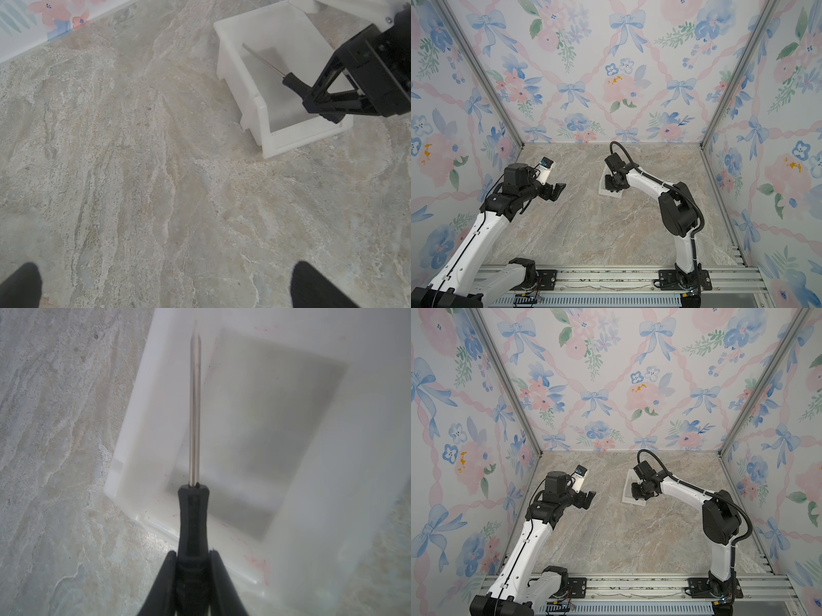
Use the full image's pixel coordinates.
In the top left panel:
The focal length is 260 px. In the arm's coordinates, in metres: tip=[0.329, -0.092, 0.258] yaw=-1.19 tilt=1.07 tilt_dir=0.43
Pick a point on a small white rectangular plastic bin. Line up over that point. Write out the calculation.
Small white rectangular plastic bin: at (236, 66)
Going straight down, the gripper lands at: (184, 295)
Gap right in the picture ≈ 0.074 m
Gap up in the picture ≈ 0.223 m
Picture right, in the arm's axes = (cos(yaw), sin(yaw)) = (cos(-1.19), sin(-1.19)) = (0.372, -0.928)
Picture up, in the arm's axes = (-sin(yaw), cos(yaw)) = (0.928, 0.372)
Move = gap right × picture right + gap up × picture up = 0.074 × (0.372, -0.928) + 0.223 × (0.928, 0.372) = (0.234, 0.014) m
Goal = tip + move = (0.329, -0.092) + (0.234, 0.014) = (0.563, -0.078) m
Length of the move = √(0.234² + 0.014²) = 0.234 m
Lined up before the move (within 0.02 m)? 0.234 ≥ 0.02, so no
